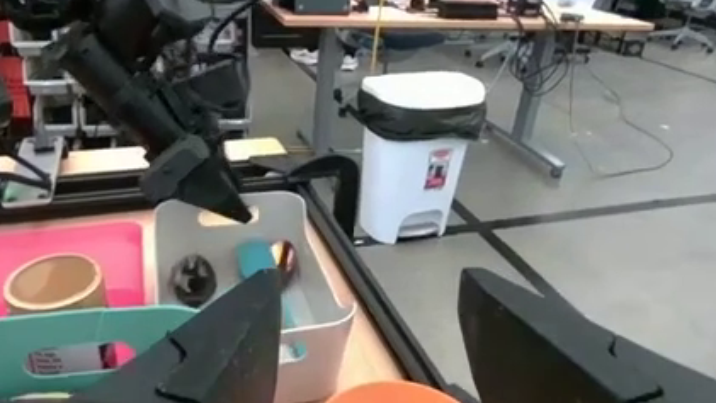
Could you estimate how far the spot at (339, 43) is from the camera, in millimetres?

2556 millimetres

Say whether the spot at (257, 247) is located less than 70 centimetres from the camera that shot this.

Yes

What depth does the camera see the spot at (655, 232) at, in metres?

2.552 metres

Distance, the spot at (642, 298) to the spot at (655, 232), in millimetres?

571 millimetres

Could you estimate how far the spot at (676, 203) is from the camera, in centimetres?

281.6 centimetres

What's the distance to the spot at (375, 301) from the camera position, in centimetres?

49.9 centimetres

